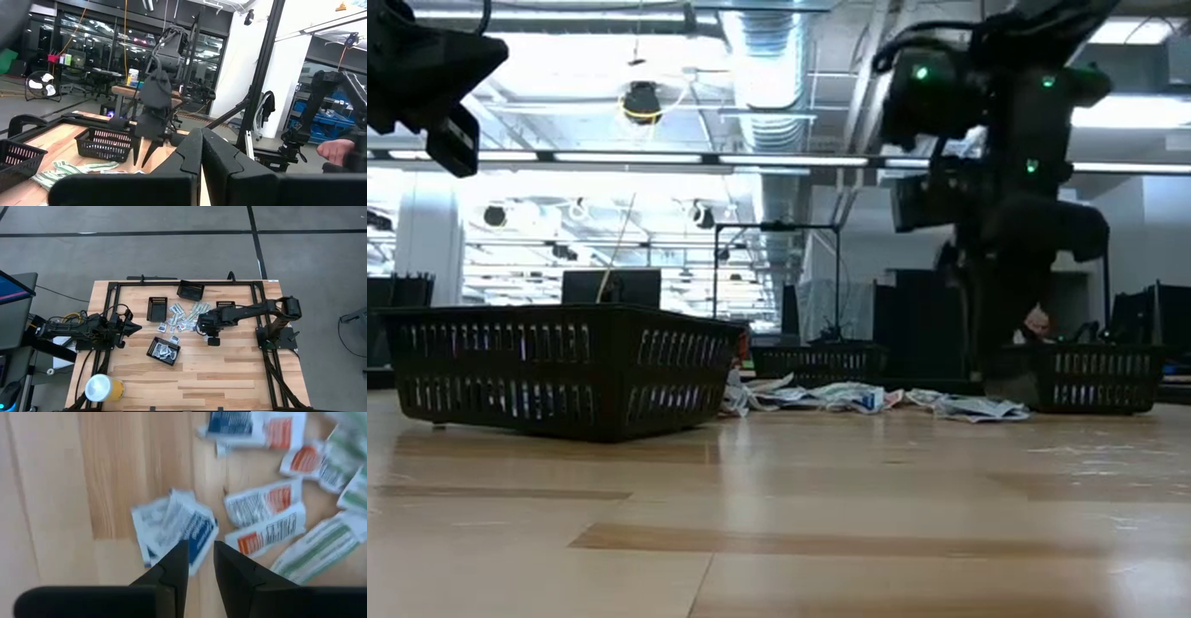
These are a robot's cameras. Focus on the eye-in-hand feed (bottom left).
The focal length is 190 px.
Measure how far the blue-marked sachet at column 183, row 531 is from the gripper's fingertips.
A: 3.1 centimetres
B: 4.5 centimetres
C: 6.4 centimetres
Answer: A
